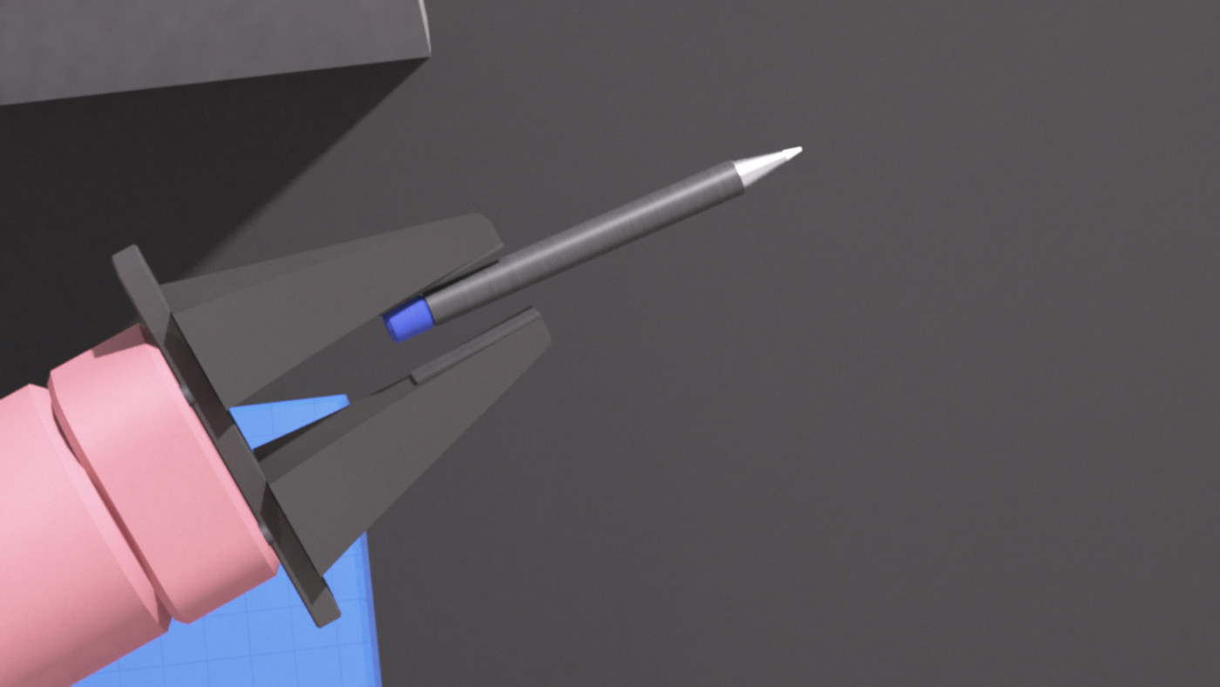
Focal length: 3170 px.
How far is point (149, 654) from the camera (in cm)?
83.8
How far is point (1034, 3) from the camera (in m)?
1.647
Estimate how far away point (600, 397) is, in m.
1.609
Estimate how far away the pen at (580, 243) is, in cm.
68.2
